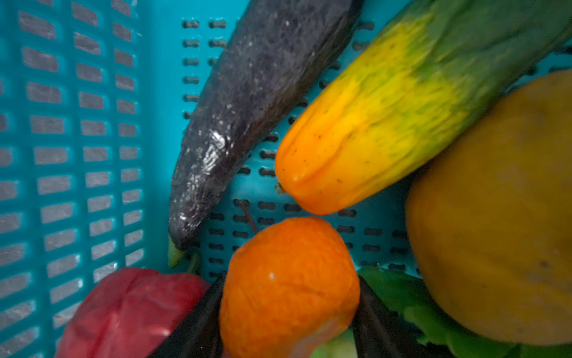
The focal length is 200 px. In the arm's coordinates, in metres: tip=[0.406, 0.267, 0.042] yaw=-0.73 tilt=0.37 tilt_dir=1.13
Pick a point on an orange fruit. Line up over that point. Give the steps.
Orange fruit: at (287, 254)
Going straight down, the gripper lands at: (286, 287)
Error right in the image ≈ 0.003 m
Error up in the image ≈ 0.027 m
Image right, in the arm's axes = (cos(yaw), sin(yaw)) = (cos(-0.73), sin(-0.73)) = (0.745, -0.667)
Image up, in the arm's axes = (-sin(yaw), cos(yaw)) = (0.667, 0.745)
Move = error right * image right + error up * image up = 0.003 * (0.745, -0.667) + 0.027 * (0.667, 0.745) = (0.020, 0.018) m
New position = tip + move = (0.406, 0.267) + (0.020, 0.018) = (0.426, 0.285) m
Length of the move = sqrt(0.020^2 + 0.018^2) = 0.027 m
Lined up already (within 0.02 m)? 0.027 >= 0.02, so no
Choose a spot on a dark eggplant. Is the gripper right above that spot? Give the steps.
Dark eggplant: at (247, 108)
Going straight down, the gripper lands at: (286, 287)
Error right in the image ≈ -0.014 m
Error up in the image ≈ 0.074 m
Image right, in the arm's axes = (cos(yaw), sin(yaw)) = (cos(-0.73), sin(-0.73)) = (0.745, -0.667)
Image up, in the arm's axes = (-sin(yaw), cos(yaw)) = (0.667, 0.745)
Move = error right * image right + error up * image up = -0.014 * (0.745, -0.667) + 0.074 * (0.667, 0.745) = (0.039, 0.064) m
New position = tip + move = (0.406, 0.267) + (0.039, 0.064) = (0.445, 0.331) m
Length of the move = sqrt(0.039^2 + 0.064^2) = 0.075 m
Lined up (within 0.02 m)? 0.075 >= 0.02, so no
